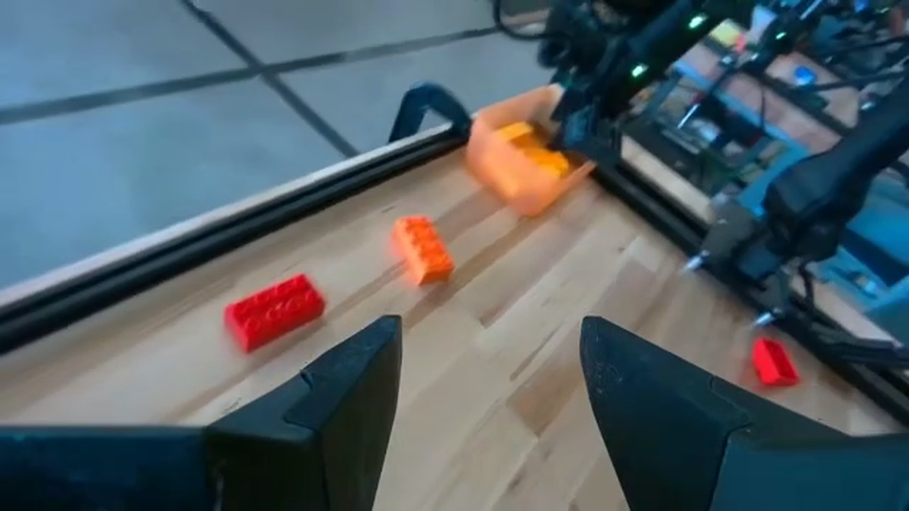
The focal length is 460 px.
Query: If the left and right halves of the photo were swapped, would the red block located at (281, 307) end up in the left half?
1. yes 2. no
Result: 2.
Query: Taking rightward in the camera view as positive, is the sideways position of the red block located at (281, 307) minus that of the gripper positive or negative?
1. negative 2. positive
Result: 1.
